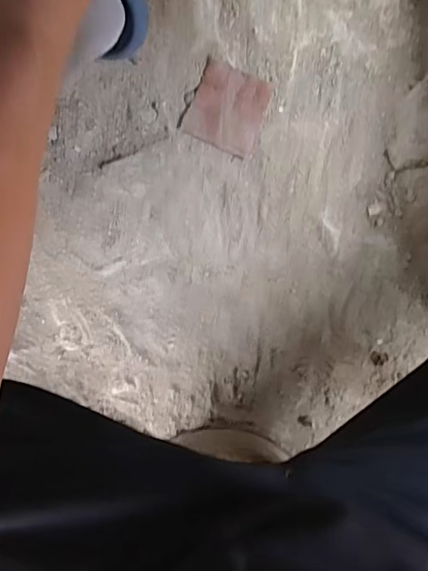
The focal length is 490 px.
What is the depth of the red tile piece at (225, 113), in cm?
51.7
